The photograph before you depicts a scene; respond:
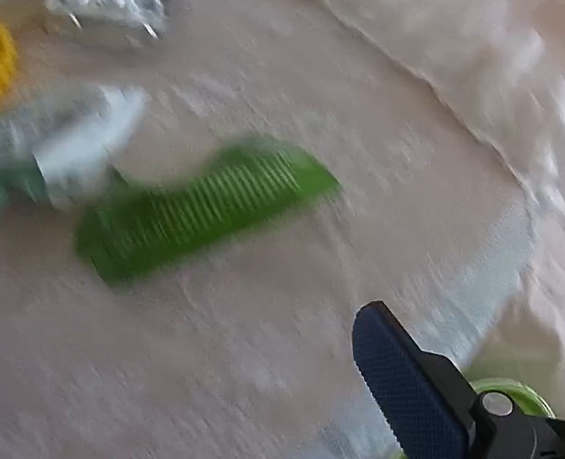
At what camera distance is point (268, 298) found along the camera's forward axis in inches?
7.96

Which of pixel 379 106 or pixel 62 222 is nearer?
pixel 62 222

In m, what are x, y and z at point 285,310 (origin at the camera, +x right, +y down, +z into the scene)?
(0.002, 0.035, 0.201)

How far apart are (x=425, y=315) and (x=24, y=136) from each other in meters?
0.20

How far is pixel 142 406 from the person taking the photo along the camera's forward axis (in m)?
0.18

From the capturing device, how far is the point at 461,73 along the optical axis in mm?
249

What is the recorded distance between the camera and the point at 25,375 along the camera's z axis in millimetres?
175

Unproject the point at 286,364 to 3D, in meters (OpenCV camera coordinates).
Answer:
(0.004, 0.058, 0.193)

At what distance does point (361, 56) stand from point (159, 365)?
0.20 m

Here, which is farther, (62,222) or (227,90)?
(227,90)

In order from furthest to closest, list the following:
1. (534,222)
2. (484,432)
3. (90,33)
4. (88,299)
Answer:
(534,222) → (90,33) → (88,299) → (484,432)

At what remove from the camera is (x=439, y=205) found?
8.97 inches

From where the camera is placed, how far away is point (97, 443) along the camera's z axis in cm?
17.0

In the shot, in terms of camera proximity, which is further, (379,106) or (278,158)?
(379,106)

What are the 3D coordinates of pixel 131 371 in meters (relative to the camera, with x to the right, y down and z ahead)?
(-0.062, 0.063, 0.183)

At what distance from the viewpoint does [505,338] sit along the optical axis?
0.55m

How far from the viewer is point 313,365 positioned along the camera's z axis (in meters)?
0.19

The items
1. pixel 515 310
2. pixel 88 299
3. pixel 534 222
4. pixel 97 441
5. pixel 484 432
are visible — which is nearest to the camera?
pixel 484 432

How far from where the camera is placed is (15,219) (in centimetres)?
20.1

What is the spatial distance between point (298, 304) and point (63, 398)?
0.367 ft

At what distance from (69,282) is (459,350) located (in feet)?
0.66

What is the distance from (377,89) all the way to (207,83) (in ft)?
0.32
